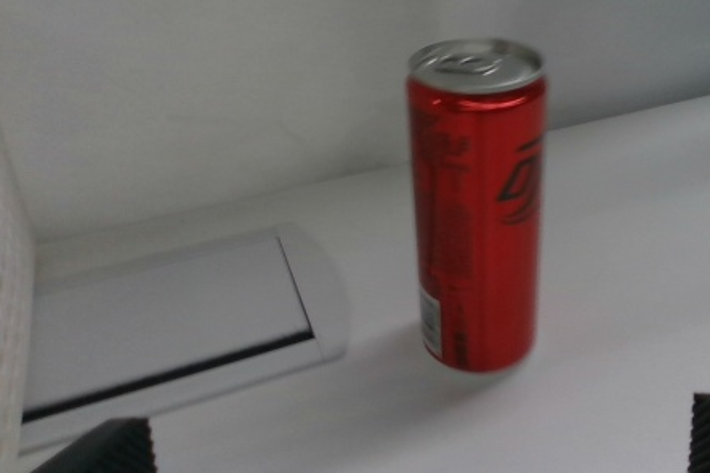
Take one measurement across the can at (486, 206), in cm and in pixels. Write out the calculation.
Actual span ≈ 5.3 cm
Opposite edges: (415, 206), (540, 206)
Apparent span = 540 − 415 = 125 px
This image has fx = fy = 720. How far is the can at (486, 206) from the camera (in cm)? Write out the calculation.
Distance from the camera = focal length × actual span / apparent span = 720 × 5.3 / 125 = 30.5 cm
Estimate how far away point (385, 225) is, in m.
0.451
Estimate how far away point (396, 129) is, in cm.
51.4
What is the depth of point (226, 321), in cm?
38.2
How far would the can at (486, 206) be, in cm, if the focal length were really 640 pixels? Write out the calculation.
Distance from the camera = focal length × actual span / apparent span = 640 × 5.3 / 125 = 27.1 cm
